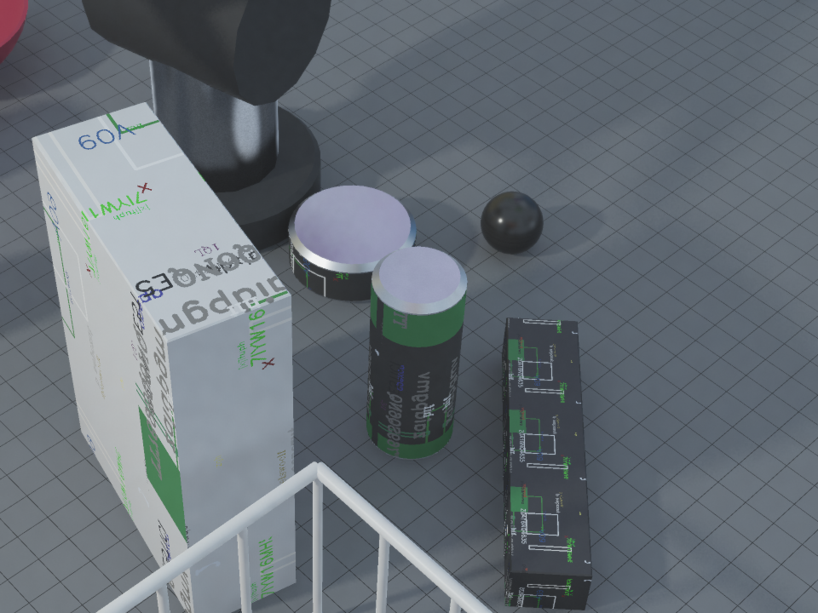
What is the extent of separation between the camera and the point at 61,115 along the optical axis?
1.150 meters

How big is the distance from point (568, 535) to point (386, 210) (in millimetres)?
282

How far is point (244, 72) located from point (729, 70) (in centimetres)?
45.5

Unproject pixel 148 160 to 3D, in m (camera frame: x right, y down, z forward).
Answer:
(-0.128, -0.072, 0.767)

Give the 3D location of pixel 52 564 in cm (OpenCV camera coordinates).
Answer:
(-20.1, 14.5, 87.4)

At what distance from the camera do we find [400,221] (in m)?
1.033

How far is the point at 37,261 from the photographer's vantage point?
3.416ft

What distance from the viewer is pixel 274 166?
3.493ft

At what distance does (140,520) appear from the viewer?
34.52 inches

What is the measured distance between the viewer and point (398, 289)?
33.41 inches

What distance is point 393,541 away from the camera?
0.726 meters

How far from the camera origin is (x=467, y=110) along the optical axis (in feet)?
3.853

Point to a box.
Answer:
(173,349)

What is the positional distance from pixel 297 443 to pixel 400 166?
268 mm

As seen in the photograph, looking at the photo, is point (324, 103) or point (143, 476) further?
point (324, 103)

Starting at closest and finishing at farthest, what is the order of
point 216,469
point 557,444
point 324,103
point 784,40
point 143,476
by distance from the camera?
point 216,469 < point 143,476 < point 557,444 < point 324,103 < point 784,40

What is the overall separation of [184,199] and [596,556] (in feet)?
1.067

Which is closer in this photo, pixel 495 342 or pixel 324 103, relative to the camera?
pixel 495 342
